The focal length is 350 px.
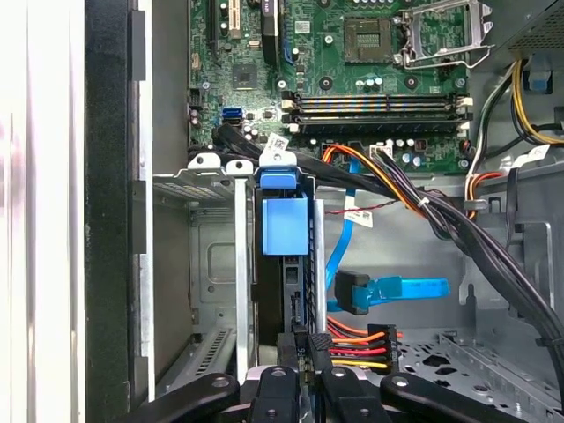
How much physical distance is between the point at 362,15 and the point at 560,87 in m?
0.194

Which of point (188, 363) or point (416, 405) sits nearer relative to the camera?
point (416, 405)

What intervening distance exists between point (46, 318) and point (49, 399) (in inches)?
2.91

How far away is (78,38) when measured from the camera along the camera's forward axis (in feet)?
1.075

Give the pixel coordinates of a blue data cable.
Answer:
(406,288)

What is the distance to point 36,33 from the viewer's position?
32.7 centimetres

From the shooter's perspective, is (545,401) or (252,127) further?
(252,127)

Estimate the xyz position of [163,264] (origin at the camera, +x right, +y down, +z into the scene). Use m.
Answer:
(-0.079, 0.034, 0.237)

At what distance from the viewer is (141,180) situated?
0.152 metres

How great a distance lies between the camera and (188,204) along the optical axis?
0.997ft

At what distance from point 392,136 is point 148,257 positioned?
0.764ft

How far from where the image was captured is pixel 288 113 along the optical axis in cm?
29.9

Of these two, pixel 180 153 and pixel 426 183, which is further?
pixel 426 183

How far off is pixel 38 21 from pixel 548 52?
1.490 feet

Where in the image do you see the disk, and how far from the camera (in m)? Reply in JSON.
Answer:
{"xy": [285, 227], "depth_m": 0.162}

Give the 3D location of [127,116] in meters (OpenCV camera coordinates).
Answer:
(-0.065, -0.042, 0.147)

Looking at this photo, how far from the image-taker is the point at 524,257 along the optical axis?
233 mm

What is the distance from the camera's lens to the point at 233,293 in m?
0.315

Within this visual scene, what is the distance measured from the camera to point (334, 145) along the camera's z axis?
0.275 meters
